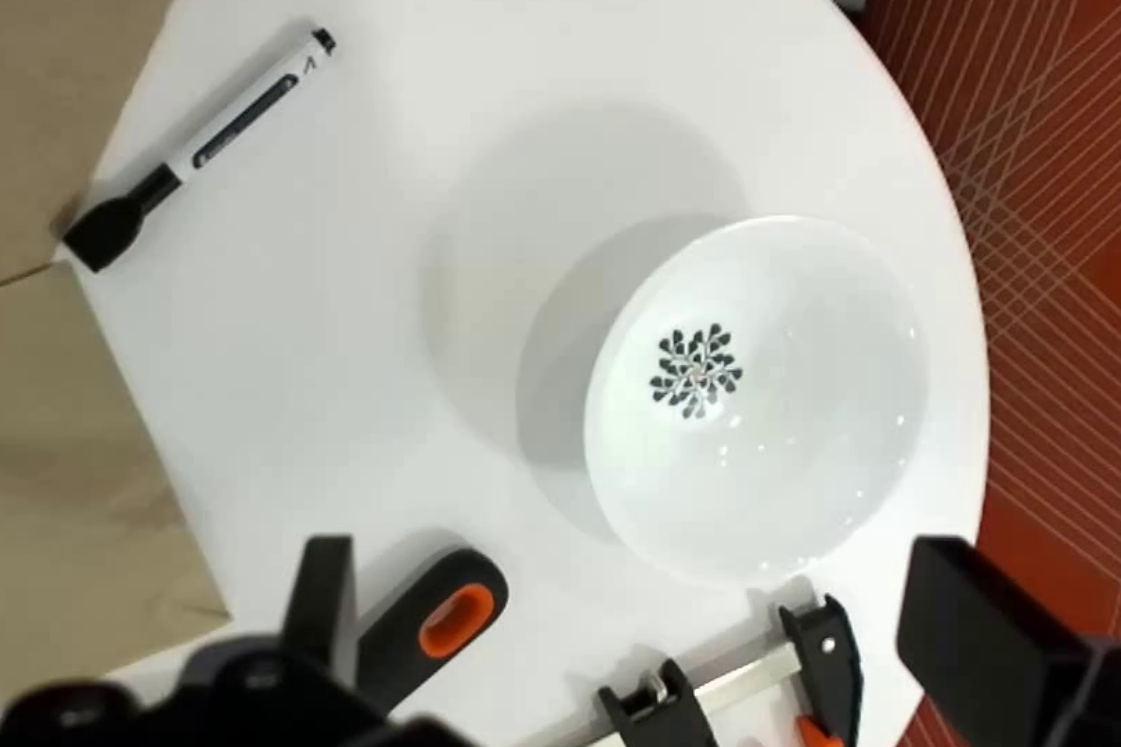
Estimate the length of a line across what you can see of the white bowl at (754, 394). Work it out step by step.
Real size ≈ 14.7 cm
Edges: (754, 220), (754, 580)
Size in pixels = 580 - 220 = 360 px
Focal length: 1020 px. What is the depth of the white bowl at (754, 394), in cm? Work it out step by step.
Distance from the camera = focal length * real size / size in pixels = 1020 * 14.7 / 360 = 41.6 cm
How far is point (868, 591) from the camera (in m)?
0.508
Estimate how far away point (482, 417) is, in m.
0.431
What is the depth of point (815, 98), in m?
0.421
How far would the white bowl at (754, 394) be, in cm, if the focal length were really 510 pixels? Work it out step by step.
Distance from the camera = focal length * real size / size in pixels = 510 * 14.7 / 360 = 20.8 cm
